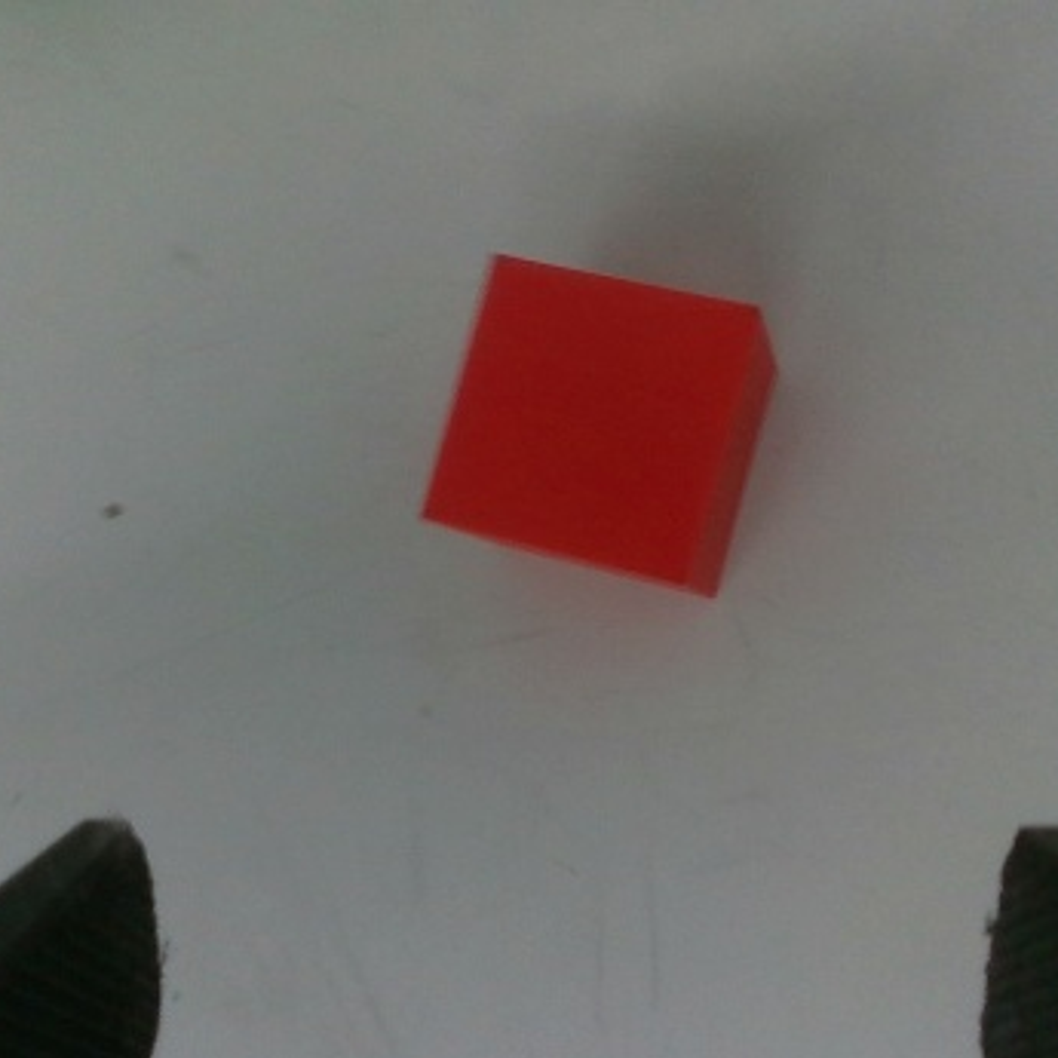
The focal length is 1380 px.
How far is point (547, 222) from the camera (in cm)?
28.6
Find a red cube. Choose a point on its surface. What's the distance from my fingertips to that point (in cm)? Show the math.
Where the fingertips would meet: pixel (562, 933), depth: about 11.9 cm
Red cube: pixel (614, 366), depth: about 22.8 cm
Forward = object depth - fingertip depth = 22.8 - 11.9 = 10.9 cm
Right of the fingertips: about 1.5 cm
Down from the fingertips: about -6.4 cm
Total distance = sqrt(forward^2 + right^2 + down^2) = sqrt(10.9^2 + 1.5^2 + (-6.4)^2) = 12.7 cm
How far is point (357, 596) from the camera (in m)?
0.29
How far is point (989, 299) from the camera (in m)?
0.26
